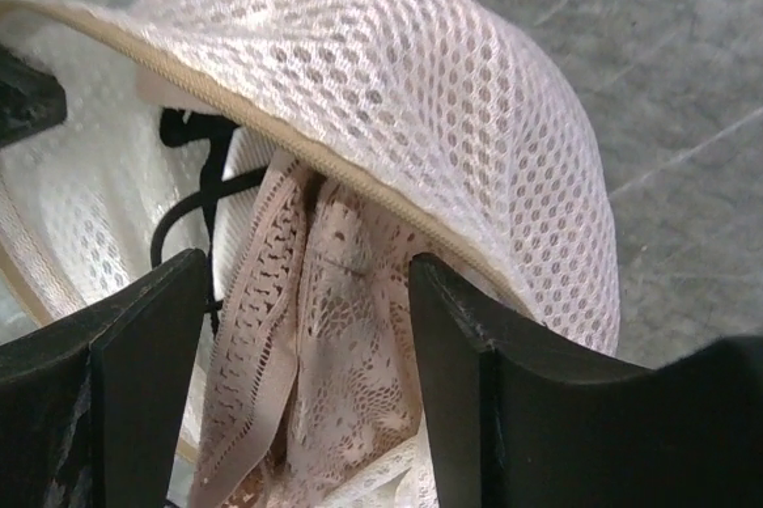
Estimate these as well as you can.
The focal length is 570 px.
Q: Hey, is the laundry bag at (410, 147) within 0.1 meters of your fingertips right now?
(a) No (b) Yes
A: (b)
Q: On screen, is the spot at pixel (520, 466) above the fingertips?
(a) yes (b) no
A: (b)
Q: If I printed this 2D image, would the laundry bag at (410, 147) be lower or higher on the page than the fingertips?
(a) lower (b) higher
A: (b)
